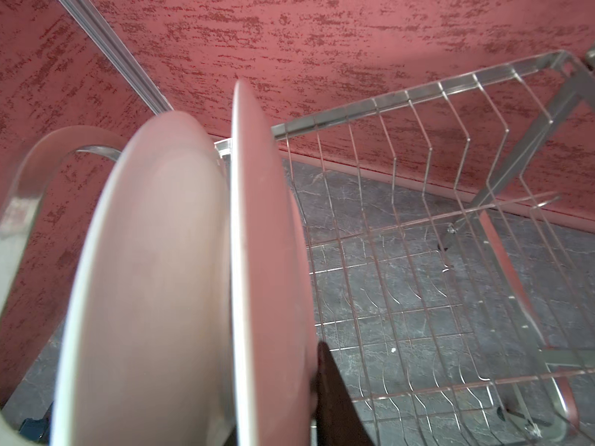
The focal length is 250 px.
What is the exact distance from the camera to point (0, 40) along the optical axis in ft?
1.321

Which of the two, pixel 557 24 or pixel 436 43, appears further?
pixel 436 43

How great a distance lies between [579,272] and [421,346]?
0.265 metres

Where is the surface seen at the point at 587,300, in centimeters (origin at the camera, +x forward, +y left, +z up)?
(38.0, -43.1, -10.7)

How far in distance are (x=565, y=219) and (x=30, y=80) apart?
971 millimetres

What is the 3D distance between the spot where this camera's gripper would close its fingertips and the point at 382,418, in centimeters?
37.7

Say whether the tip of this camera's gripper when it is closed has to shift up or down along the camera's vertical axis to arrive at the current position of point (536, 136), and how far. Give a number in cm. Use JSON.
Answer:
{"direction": "up", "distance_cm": 11.5}

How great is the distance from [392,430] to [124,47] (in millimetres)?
845

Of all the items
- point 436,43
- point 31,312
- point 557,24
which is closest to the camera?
point 557,24

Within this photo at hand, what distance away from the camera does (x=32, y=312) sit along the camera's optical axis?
0.547 m

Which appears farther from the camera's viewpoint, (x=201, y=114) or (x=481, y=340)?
(x=201, y=114)

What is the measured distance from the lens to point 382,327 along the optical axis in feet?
1.390

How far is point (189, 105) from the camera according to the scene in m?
0.638

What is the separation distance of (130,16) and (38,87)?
0.214 meters

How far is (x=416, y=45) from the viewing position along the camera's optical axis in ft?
1.003

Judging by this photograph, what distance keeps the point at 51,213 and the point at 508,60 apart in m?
0.819

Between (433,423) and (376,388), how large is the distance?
0.081m

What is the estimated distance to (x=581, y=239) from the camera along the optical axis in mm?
412

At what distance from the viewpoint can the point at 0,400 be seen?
52.9cm

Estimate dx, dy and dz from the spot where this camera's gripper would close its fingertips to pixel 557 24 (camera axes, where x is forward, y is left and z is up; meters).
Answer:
(0.146, -0.252, 0.228)

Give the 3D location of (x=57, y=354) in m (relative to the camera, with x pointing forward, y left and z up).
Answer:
(0.527, 0.510, -0.259)

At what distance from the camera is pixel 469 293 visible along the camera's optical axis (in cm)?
41.6

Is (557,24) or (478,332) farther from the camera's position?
(478,332)

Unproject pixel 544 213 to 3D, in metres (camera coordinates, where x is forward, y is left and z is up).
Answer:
(0.440, -0.429, 0.016)

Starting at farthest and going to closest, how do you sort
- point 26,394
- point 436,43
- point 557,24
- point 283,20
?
point 26,394 → point 283,20 → point 436,43 → point 557,24

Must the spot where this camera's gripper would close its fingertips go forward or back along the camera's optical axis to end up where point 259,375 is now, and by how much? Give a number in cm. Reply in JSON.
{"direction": "back", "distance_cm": 4.5}

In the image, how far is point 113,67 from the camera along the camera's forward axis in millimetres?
560
